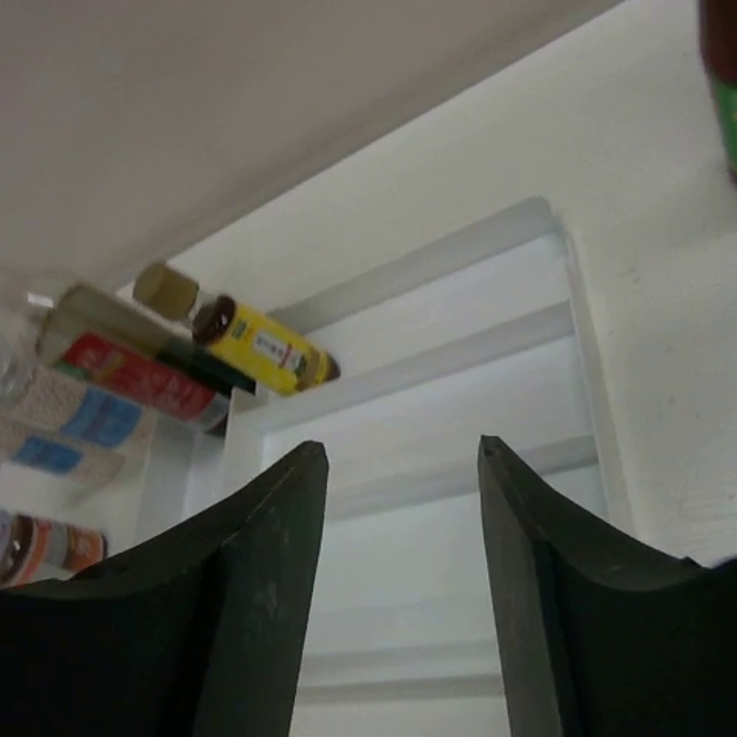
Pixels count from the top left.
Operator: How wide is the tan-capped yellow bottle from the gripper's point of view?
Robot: 3.6 centimetres
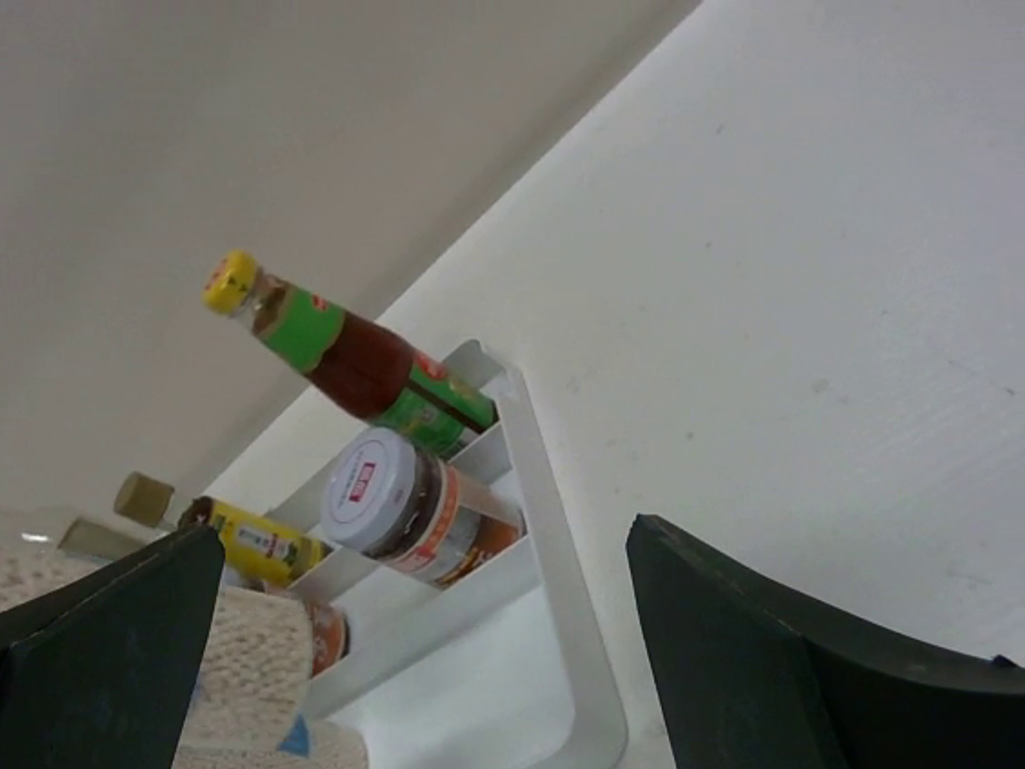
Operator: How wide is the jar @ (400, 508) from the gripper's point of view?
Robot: 5.7 centimetres
